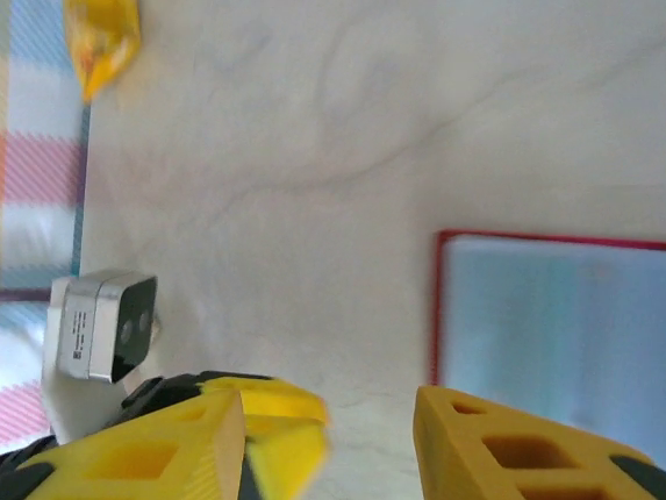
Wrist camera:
Q1. Looking at this photo, is pixel column 559, row 254 or pixel column 174, row 284 farther from where the picture was taken?
A1. For pixel column 559, row 254 versus pixel column 174, row 284, the deeper object is pixel column 174, row 284.

Q2. distance camera pixel column 302, row 262
A2. In this image, the depth of pixel column 302, row 262 is roughly 33.1 cm.

Q3. So how far away from us is pixel column 160, row 164 in this picture?
A3. Looking through the camera, pixel column 160, row 164 is about 45.0 cm away.

Q4. Tell me: pixel column 628, row 4 or pixel column 382, row 91, which is nearer the camera?
A4. Of pixel column 628, row 4 and pixel column 382, row 91, the shallower in depth is pixel column 628, row 4.

Q5. Tell me the distance between the camera and pixel column 233, row 444.
A5. The camera depth at pixel column 233, row 444 is 8.6 cm.

Q6. Work out how far pixel column 628, row 4 is from pixel column 559, row 254.
A6. A string stretched from pixel column 628, row 4 to pixel column 559, row 254 would measure 11.4 cm.

Q7. Pixel column 382, row 91 to pixel column 233, row 444, how far?
A7. Going straight from pixel column 382, row 91 to pixel column 233, row 444 covers 24.5 cm.

